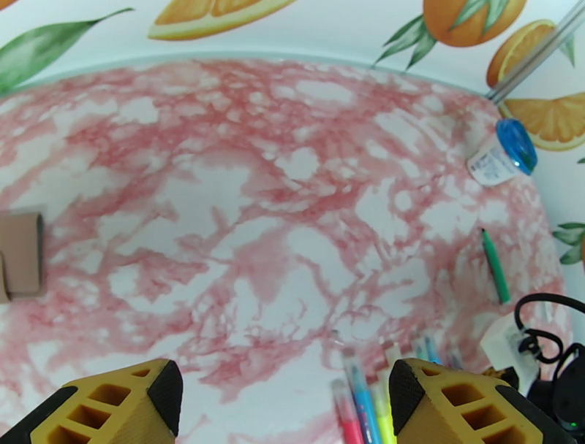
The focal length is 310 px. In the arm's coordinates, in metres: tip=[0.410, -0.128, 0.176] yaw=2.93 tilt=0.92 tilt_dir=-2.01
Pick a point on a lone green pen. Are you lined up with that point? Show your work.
Lone green pen: at (495, 266)
Where the gripper would land if lowered straight down: (230, 360)
Error right in the image ≈ 0.364 m
Error up in the image ≈ 0.099 m
Image right, in the arm's axes = (cos(yaw), sin(yaw)) = (cos(2.93), sin(2.93)) = (-0.978, 0.210)
Image up, in the arm's axes = (-sin(yaw), cos(yaw)) = (-0.210, -0.978)
Move = error right · image right + error up · image up = 0.364 · (-0.978, 0.210) + 0.099 · (-0.210, -0.978) = (-0.377, -0.020) m
New position = tip + move = (0.410, -0.128) + (-0.377, -0.020) = (0.033, -0.148) m
Distance to move = √((-0.377)² + (-0.020)²) = 0.378 m
Lined up (within 0.02 m)? 0.378 ≥ 0.02, so no
